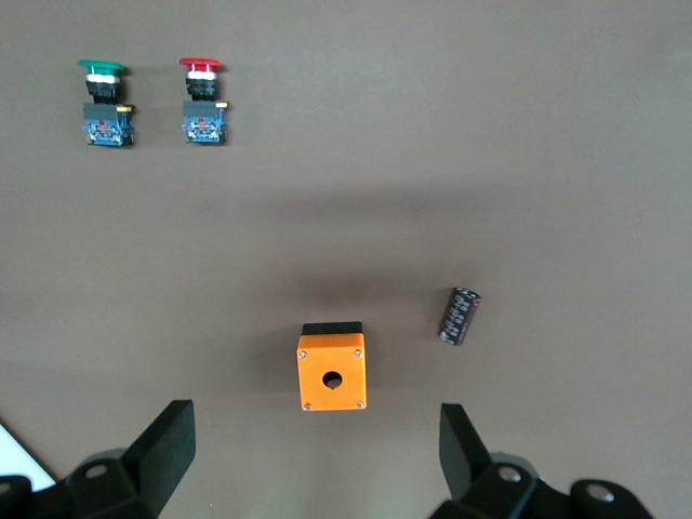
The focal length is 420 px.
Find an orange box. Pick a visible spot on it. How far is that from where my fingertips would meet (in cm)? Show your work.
Where the fingertips would meet: at (321, 413), depth ~ 16.4 cm
Orange box: at (330, 354), depth ~ 44.5 cm
Forward = object depth - fingertip depth = 44.5 - 16.4 = 28.1 cm
Right of the fingertips ~ -0.9 cm
Down from the fingertips ~ 3.9 cm
Total distance = sqrt(forward**2 + right**2 + down**2) = sqrt(28.1**2 + (-0.9)**2 + 3.9**2) = 28.4 cm
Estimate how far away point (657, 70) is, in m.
0.419
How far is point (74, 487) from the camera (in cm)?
9.9
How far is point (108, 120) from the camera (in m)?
0.405
